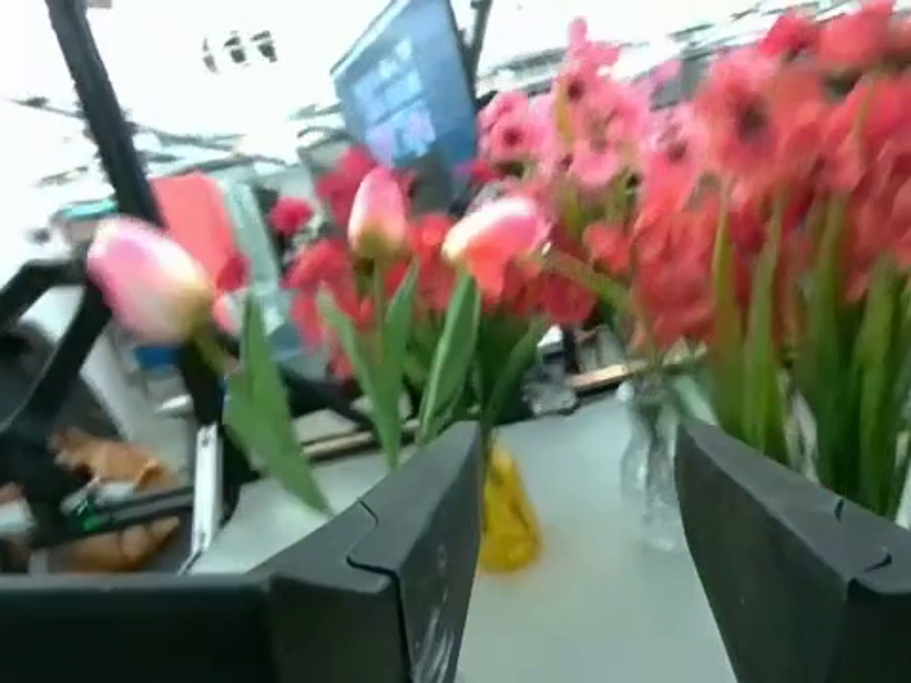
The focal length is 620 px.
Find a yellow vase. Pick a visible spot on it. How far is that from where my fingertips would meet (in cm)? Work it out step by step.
Where the fingertips would meet: at (579, 448), depth ≈ 10.9 cm
Yellow vase: at (509, 547), depth ≈ 51.0 cm
Forward = object depth − fingertip depth = 51.0 − 10.9 = 40.1 cm
Right of the fingertips ≈ -1.9 cm
Down from the fingertips ≈ 15.0 cm
Straight-line distance = √(forward² + right² + down²) = √(40.1² + (-1.9)² + 15.0²) = 42.9 cm
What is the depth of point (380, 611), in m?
0.055
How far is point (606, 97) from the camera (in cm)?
32.5
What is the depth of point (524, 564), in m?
0.515
